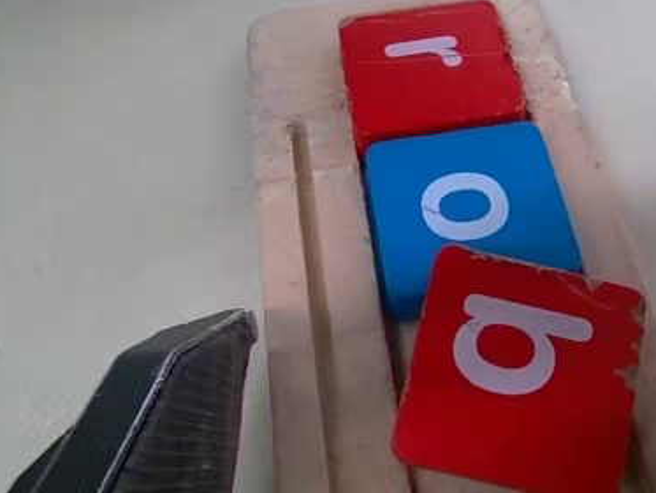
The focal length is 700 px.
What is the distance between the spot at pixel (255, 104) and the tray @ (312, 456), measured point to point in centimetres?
7.1

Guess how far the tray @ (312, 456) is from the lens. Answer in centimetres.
10.0

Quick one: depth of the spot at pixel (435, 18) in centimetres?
13.9

